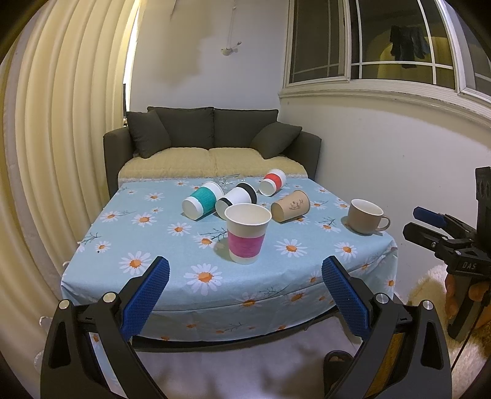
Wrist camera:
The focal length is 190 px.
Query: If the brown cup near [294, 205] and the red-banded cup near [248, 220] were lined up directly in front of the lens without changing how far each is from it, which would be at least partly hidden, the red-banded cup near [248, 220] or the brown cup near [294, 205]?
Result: the brown cup
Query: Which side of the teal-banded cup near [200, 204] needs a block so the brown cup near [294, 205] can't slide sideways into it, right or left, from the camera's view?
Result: right
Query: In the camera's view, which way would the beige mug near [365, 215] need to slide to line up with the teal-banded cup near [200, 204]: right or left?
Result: left
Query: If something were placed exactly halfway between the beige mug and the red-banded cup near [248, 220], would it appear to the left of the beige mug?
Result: yes
